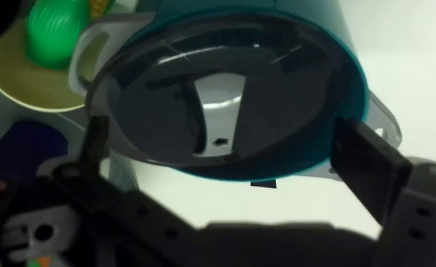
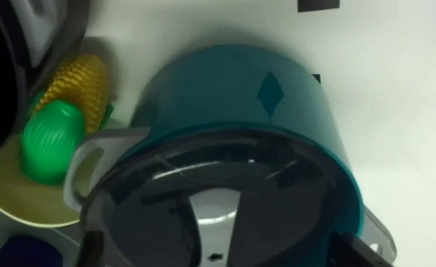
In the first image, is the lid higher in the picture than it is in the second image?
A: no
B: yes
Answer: B
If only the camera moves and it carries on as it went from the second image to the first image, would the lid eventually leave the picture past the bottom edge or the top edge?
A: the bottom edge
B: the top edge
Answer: B
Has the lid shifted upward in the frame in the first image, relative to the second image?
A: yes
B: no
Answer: A
